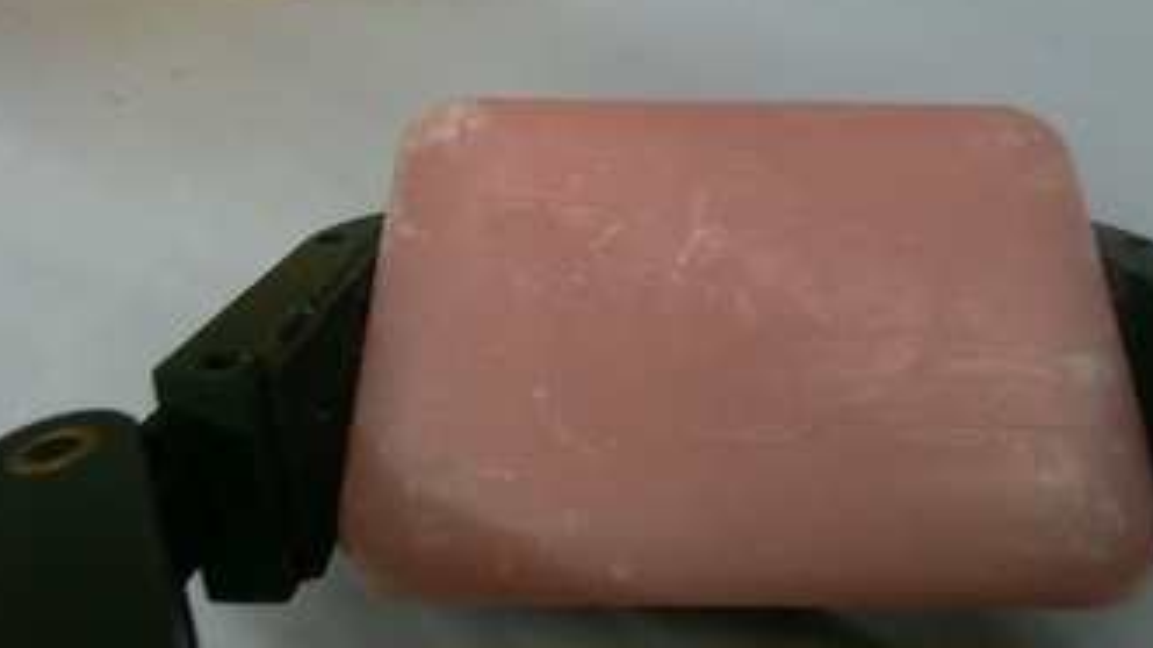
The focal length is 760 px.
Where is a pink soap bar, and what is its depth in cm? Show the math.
Location: (747, 378)
Endpoints: (369, 350), (1124, 358)
Apparent size = sqrt((1124 - 369)**2 + (358 - 350)**2) = 755 px
Actual size ~ 7.3 cm
Distance = focal length * actual size / apparent size = 760 * 7.3 / 755 = 7.3 cm
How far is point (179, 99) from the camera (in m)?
0.12
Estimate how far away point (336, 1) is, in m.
0.13
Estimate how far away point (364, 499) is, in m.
0.07
